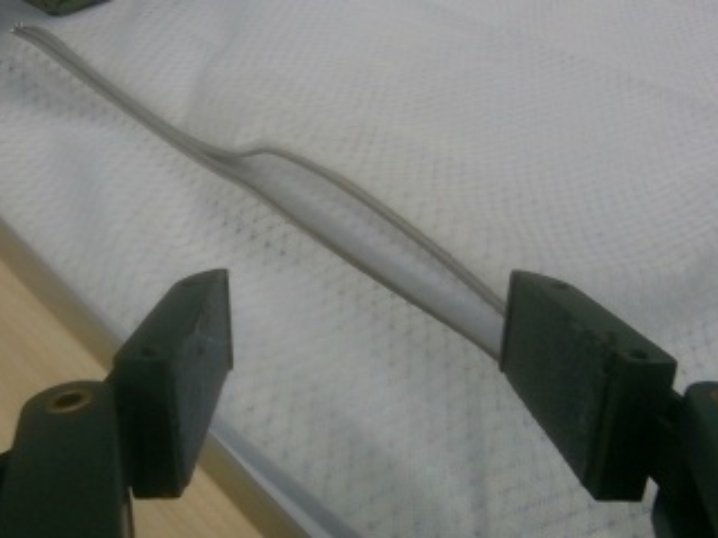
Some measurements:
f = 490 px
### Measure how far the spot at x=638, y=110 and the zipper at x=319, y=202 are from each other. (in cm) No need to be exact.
20

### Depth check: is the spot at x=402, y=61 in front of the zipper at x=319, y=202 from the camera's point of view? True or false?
False

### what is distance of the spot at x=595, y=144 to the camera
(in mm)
264

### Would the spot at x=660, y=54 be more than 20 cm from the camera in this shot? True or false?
True

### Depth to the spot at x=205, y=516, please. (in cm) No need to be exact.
14

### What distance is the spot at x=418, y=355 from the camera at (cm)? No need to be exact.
17

